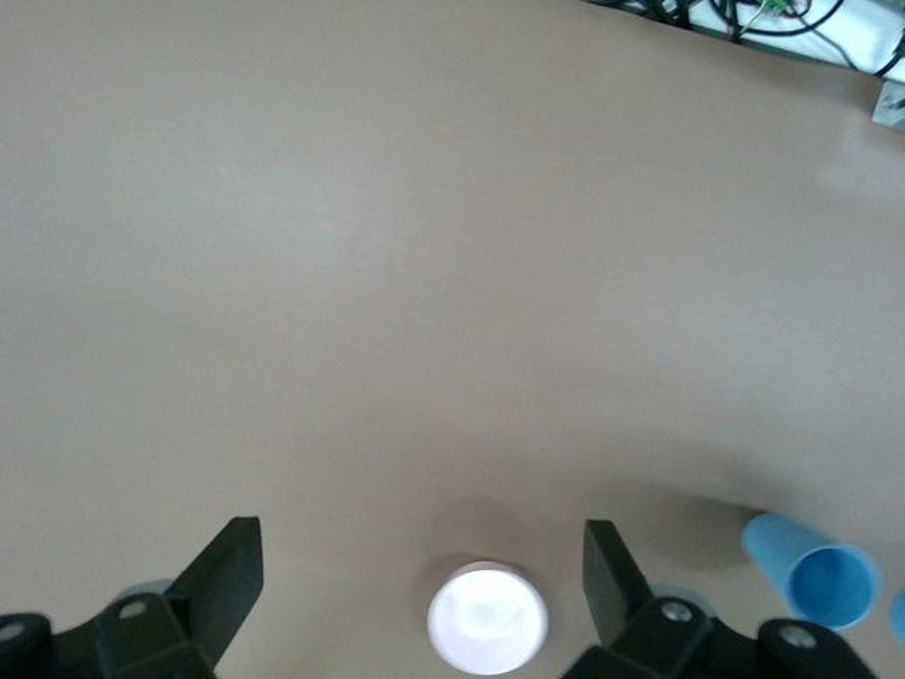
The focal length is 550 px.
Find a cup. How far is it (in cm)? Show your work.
Position in the image: (827, 580)
Edge pixels: (791, 609), (823, 535)
Span in pixels = √((823 − 791)² + (609 − 535)²) = 81 px
Real span ≈ 7.5 cm
Distance = focal length × real span ÷ span in pixels = 550 × 7.5 ÷ 81 = 50.9 cm
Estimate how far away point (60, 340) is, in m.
0.605
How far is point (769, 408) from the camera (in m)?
0.581
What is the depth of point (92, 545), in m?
0.627
